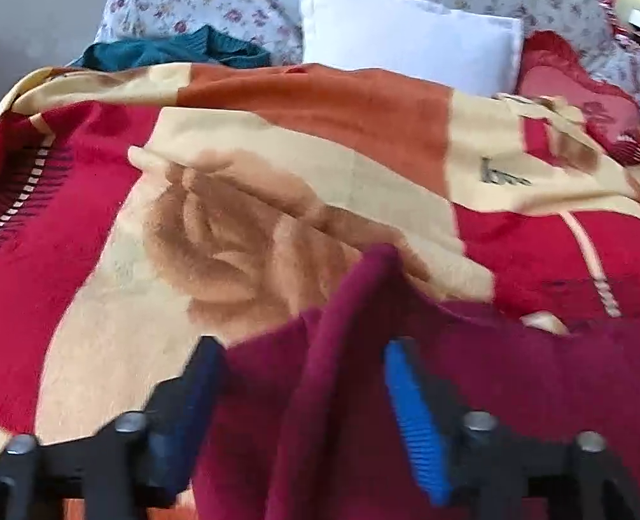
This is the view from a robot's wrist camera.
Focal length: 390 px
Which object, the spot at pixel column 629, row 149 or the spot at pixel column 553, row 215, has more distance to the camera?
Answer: the spot at pixel column 629, row 149
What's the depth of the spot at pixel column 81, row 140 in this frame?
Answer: 250 mm
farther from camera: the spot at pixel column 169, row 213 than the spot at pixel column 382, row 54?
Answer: no
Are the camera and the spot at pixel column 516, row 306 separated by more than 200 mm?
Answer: yes
